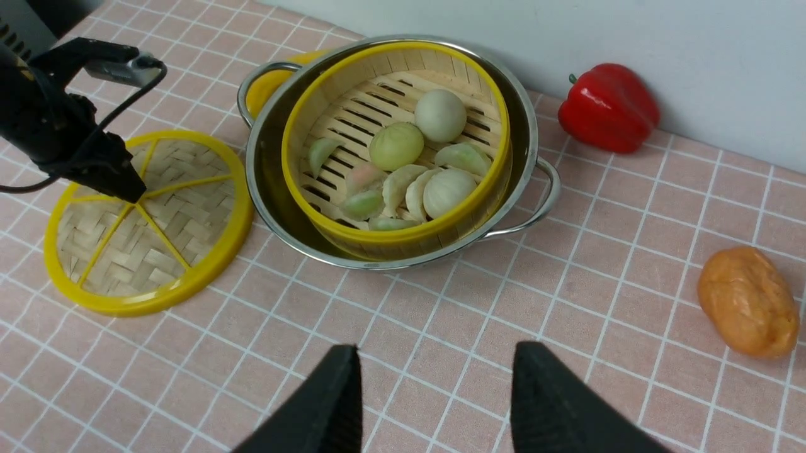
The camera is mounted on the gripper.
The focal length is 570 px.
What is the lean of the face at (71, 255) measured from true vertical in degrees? 86°
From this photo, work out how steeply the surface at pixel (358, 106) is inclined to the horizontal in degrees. 9°
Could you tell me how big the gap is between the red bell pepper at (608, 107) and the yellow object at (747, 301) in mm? 139 mm
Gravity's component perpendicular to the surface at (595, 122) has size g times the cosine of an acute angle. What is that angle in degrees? 80°
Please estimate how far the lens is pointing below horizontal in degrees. 58°
